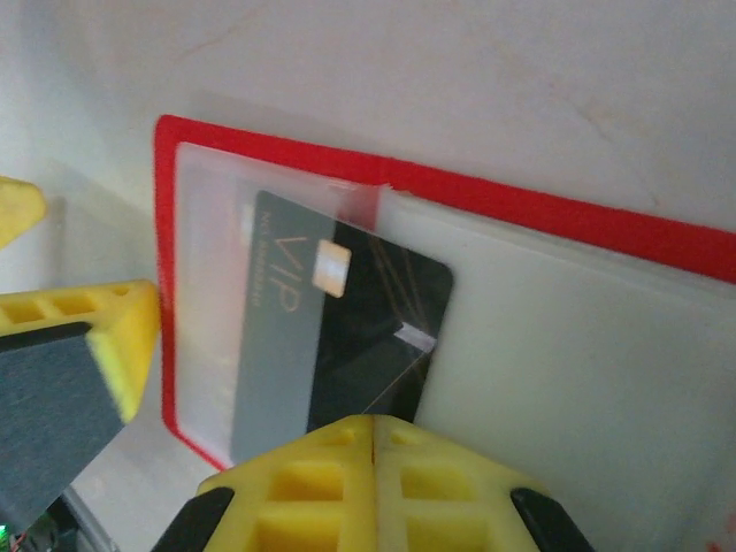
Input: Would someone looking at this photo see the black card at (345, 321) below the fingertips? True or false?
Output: false
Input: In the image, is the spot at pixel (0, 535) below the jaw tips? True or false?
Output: true
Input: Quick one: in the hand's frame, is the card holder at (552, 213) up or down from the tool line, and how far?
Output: up 4.7 centimetres
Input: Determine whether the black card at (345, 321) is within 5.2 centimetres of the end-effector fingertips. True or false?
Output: true
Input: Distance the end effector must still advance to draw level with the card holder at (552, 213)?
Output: ~0.5 centimetres
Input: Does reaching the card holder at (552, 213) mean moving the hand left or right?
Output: right
